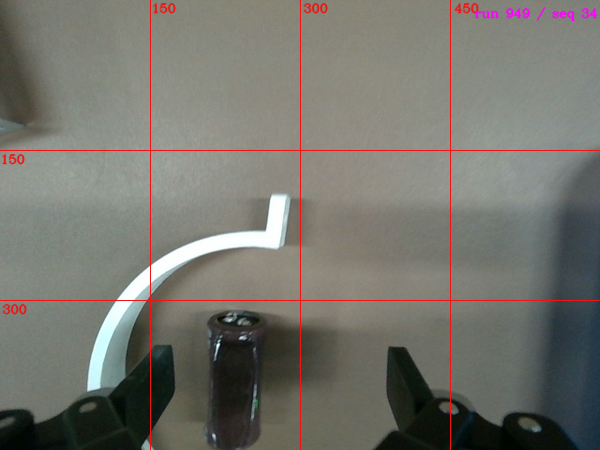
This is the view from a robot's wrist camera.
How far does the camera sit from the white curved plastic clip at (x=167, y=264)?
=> around 17.2 cm
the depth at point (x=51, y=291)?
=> around 19.8 cm
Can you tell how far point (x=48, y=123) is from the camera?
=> around 19.1 cm
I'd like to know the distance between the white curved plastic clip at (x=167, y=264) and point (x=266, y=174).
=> around 6.7 cm
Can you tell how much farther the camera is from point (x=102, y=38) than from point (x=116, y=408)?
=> around 7.6 cm
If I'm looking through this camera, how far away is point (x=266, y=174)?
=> around 19.2 cm
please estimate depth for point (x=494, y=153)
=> around 18.9 cm
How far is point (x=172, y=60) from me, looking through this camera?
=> around 18.8 cm
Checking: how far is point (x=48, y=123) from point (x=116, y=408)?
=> around 15.8 cm
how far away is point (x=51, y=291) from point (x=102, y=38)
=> around 13.8 cm
